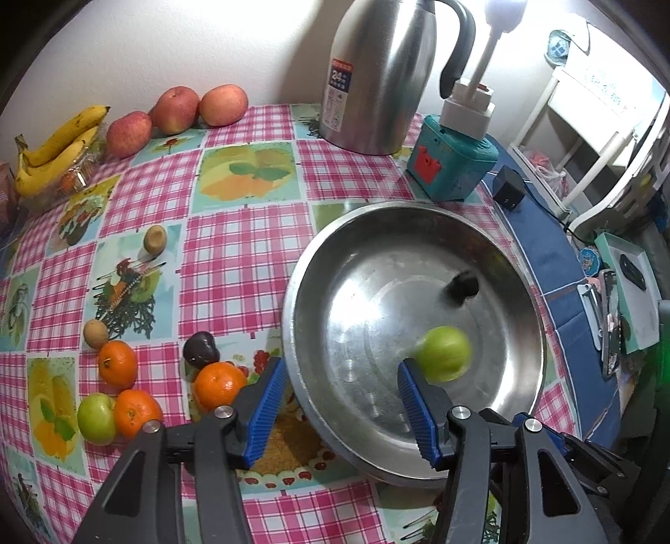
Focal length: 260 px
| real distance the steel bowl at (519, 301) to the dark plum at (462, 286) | 6.6 centimeters |
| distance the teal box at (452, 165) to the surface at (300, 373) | 24.3 centimeters |
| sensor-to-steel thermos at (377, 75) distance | 20.1 centimeters |
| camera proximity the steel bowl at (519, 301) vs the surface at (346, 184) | the steel bowl at (519, 301) |
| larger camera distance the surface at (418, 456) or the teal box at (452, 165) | the teal box at (452, 165) |
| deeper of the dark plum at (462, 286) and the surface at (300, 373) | the dark plum at (462, 286) |
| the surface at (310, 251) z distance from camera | 18.1 centimeters |
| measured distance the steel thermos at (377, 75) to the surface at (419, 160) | 11.4 centimeters |
